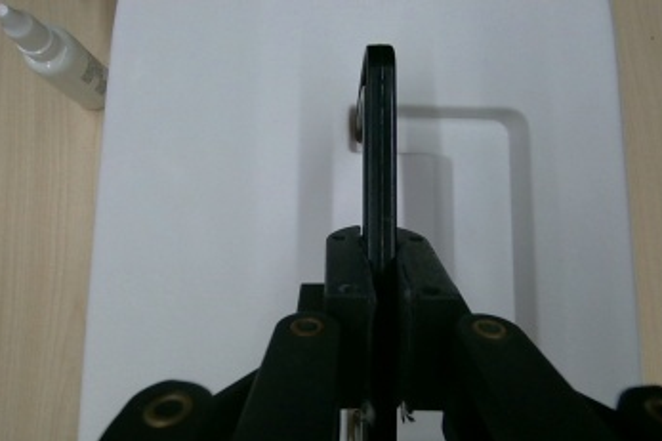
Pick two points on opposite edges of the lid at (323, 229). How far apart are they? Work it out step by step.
True size ≈ 17.6 cm
Edges: (96, 229), (628, 229)
Size in the image = 628 - 96 = 532 px
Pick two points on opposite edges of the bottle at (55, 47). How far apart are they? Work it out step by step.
True size ≈ 2.9 cm
Edges: (36, 73), (66, 33)
Size in the image = √((66 - 36)² + (73 - 33)²) = 50 px
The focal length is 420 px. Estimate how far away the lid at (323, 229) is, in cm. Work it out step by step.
Depth = focal length · true size / size in the image = 420 · 17.6 / 532 = 13.9 cm
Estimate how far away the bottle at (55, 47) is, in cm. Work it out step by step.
Depth = focal length · true size / size in the image = 420 · 2.9 / 50 = 24.4 cm
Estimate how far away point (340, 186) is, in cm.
12.7
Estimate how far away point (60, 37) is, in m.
0.24
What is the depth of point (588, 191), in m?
0.14
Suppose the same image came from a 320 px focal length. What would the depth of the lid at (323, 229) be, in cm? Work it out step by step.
Depth = focal length · true size / size in the image = 320 · 17.6 / 532 = 10.6 cm
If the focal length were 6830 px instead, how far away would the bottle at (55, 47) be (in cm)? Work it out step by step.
Depth = focal length · true size / size in the image = 6830 · 2.9 / 50 = 396.1 cm
